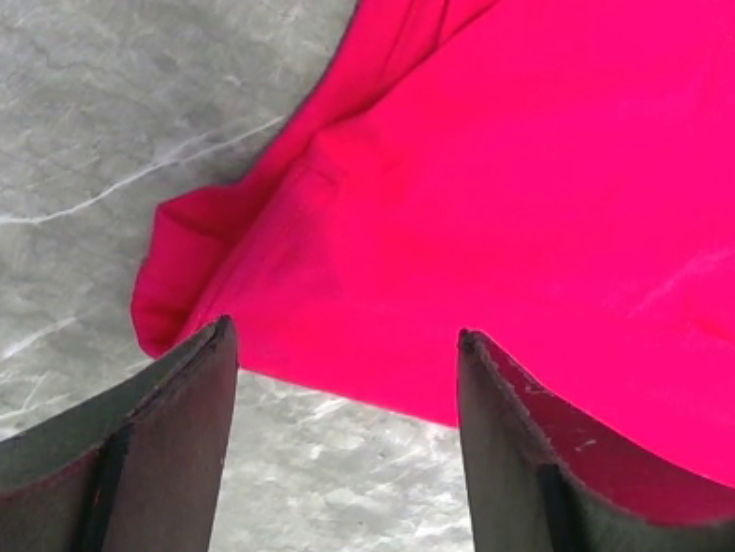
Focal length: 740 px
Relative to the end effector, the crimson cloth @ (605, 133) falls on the right.
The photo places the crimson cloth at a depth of 295 mm.
